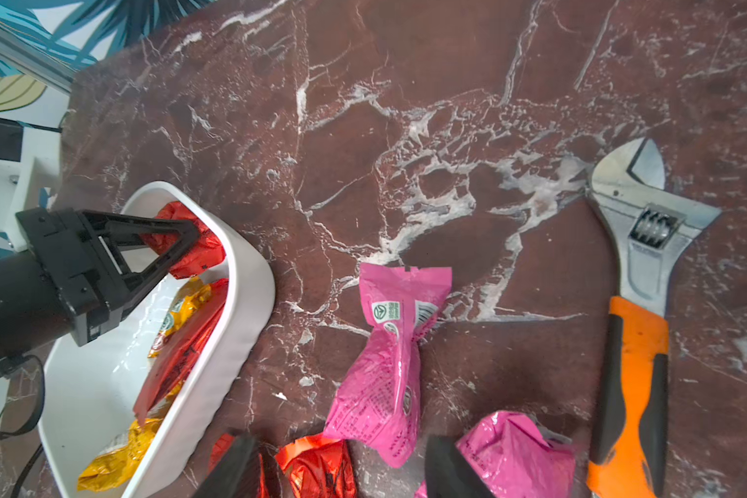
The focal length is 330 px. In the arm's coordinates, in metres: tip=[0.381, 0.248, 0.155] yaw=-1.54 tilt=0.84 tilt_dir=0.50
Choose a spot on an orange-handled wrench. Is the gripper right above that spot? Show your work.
Orange-handled wrench: pixel (632, 360)
Where the gripper would land: (436, 401)
Error right in the picture ≈ 0.100 m
Error up in the picture ≈ 0.025 m
Picture right, in the arm's axes = (cos(yaw), sin(yaw)) = (cos(-1.54), sin(-1.54)) = (0.031, -1.000)
Picture up, in the arm's axes = (-sin(yaw), cos(yaw)) = (1.000, 0.031)
Move = error right × picture right + error up × picture up = 0.100 × (0.031, -1.000) + 0.025 × (1.000, 0.031) = (0.028, -0.099) m
Goal = tip + move = (0.381, 0.248) + (0.028, -0.099) = (0.409, 0.149) m
Length of the move = √(0.028² + (-0.099)²) = 0.103 m
Lined up (within 0.02 m)? 0.103 ≥ 0.02, so no
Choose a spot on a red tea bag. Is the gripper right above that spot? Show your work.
Red tea bag: pixel (201, 261)
Where the gripper would land: (436, 401)
Error right in the picture ≈ -0.174 m
Error up in the picture ≈ 0.094 m
Picture right, in the arm's axes = (cos(yaw), sin(yaw)) = (cos(-1.54), sin(-1.54)) = (0.031, -1.000)
Picture up, in the arm's axes = (-sin(yaw), cos(yaw)) = (1.000, 0.031)
Move = error right × picture right + error up × picture up = -0.174 × (0.031, -1.000) + 0.094 × (1.000, 0.031) = (0.089, 0.177) m
Goal = tip + move = (0.381, 0.248) + (0.089, 0.177) = (0.470, 0.425) m
Length of the move = √(0.089² + 0.177²) = 0.198 m
Lined up (within 0.02 m)? 0.198 ≥ 0.02, so no
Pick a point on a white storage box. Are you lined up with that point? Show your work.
White storage box: pixel (233, 340)
Where the gripper would land: (436, 401)
Error right in the picture ≈ -0.137 m
Error up in the picture ≈ 0.035 m
Picture right, in the arm's axes = (cos(yaw), sin(yaw)) = (cos(-1.54), sin(-1.54)) = (0.031, -1.000)
Picture up, in the arm's axes = (-sin(yaw), cos(yaw)) = (1.000, 0.031)
Move = error right × picture right + error up × picture up = -0.137 × (0.031, -1.000) + 0.035 × (1.000, 0.031) = (0.031, 0.138) m
Goal = tip + move = (0.381, 0.248) + (0.031, 0.138) = (0.412, 0.386) m
Length of the move = √(0.031² + 0.138²) = 0.141 m
Lined up (within 0.02 m)? 0.141 ≥ 0.02, so no
